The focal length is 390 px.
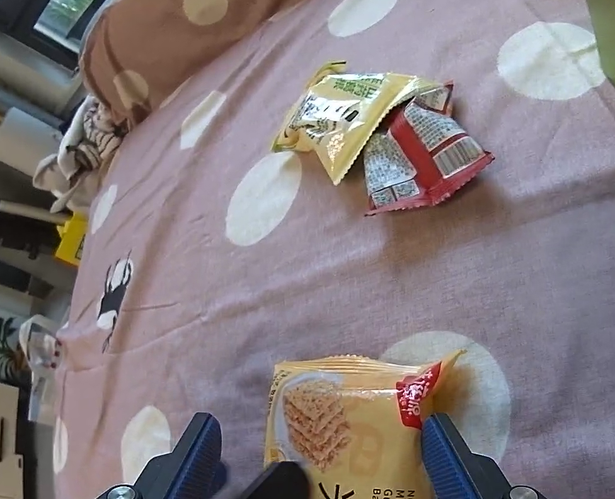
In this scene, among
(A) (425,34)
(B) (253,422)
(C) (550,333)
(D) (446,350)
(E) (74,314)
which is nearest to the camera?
(C) (550,333)

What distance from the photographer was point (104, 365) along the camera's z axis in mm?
307

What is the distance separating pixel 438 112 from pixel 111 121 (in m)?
0.612

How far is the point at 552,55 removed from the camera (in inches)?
6.33

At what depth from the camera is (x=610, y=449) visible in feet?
0.271

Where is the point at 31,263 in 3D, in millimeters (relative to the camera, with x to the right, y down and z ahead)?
(-1137, 5, 1318)

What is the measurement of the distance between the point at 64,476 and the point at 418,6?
0.531 m

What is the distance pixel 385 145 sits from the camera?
0.186 meters

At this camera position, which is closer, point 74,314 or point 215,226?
point 215,226

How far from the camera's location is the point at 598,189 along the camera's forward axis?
0.123 m

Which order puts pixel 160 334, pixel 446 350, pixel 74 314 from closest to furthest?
pixel 446 350
pixel 160 334
pixel 74 314

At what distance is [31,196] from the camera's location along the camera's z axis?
3.658 feet

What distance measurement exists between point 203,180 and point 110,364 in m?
0.177

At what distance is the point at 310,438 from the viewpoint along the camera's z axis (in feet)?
0.402

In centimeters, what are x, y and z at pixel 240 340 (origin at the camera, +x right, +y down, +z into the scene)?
(-3.8, 5.1, 21.4)

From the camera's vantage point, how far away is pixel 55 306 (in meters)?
1.781

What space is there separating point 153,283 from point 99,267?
0.477 feet

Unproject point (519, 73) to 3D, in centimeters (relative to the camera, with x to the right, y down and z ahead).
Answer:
(10.9, -9.9, 17.0)

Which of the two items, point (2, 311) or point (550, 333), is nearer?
point (550, 333)

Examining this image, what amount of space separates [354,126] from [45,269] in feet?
5.194

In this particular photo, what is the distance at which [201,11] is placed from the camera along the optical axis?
18.32 inches

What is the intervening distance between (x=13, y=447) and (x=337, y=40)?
2136mm

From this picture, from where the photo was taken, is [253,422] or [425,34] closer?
[253,422]
